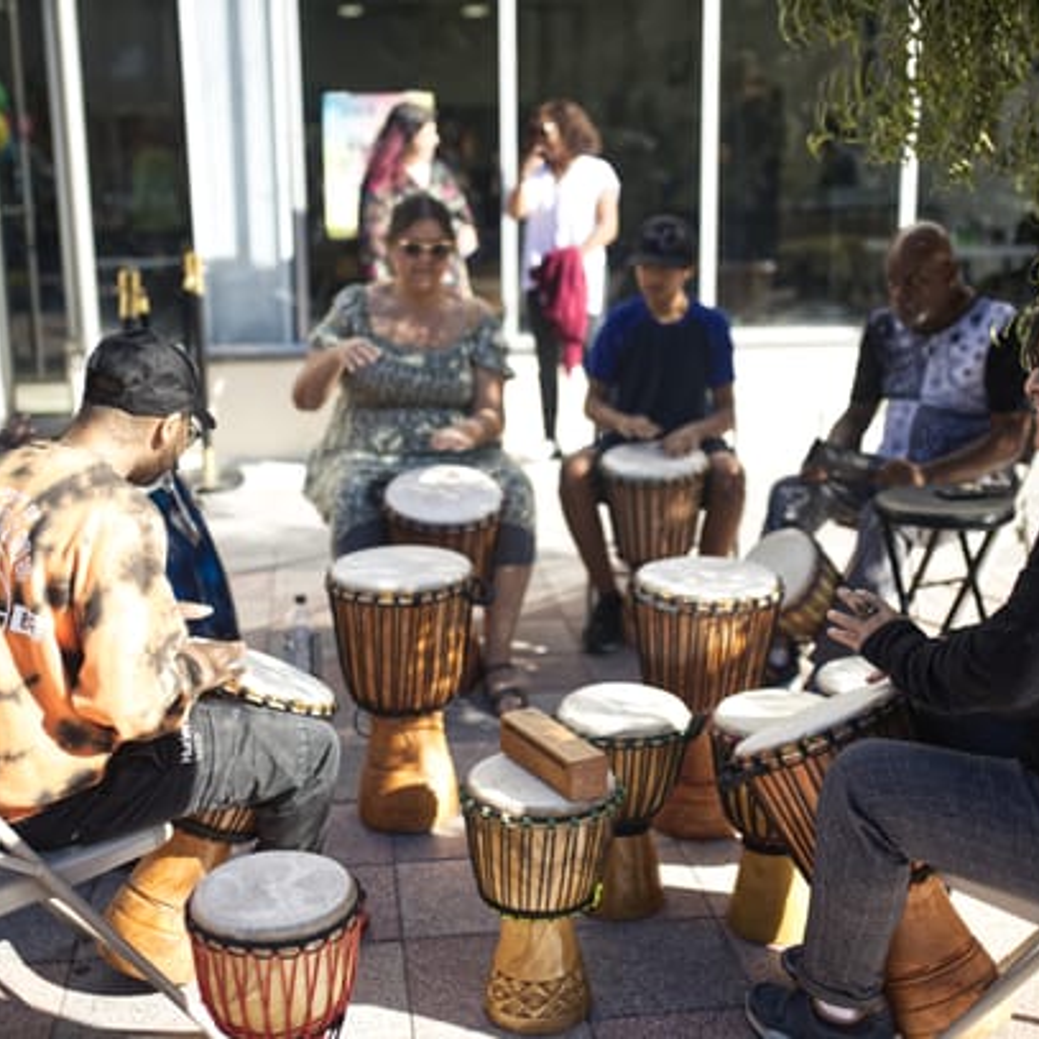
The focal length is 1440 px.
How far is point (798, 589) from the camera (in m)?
4.129
